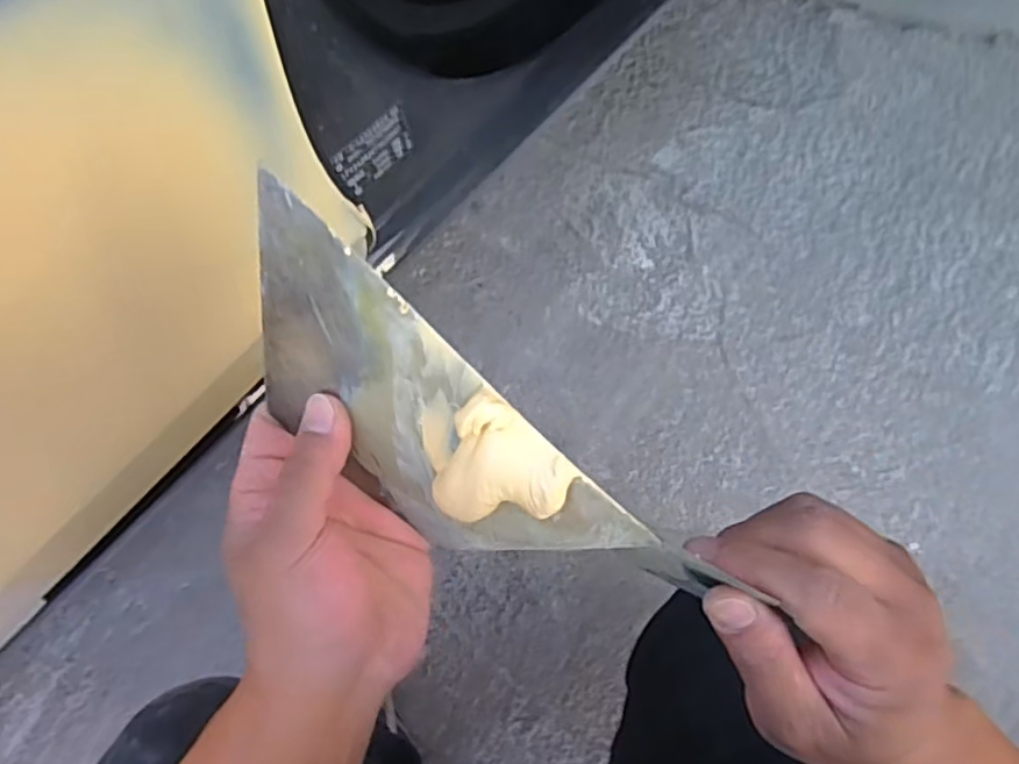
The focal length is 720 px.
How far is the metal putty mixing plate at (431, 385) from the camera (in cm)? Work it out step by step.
Edge pixels: (257, 174), (655, 549)
True span ≈ 21.2 cm
Span in the image = sqrt((655 - 257)^2 + (549 - 174)^2) = 547 px
Depth = focal length * true span / span in the image = 720 * 21.2 / 547 = 27.9 cm
